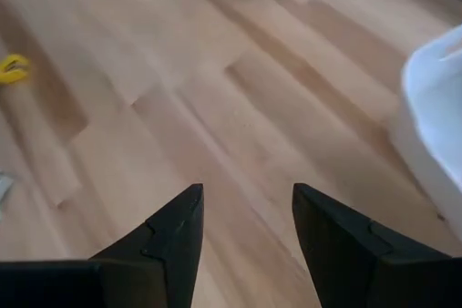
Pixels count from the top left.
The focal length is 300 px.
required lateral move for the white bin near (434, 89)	Right.
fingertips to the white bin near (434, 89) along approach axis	128 millimetres.
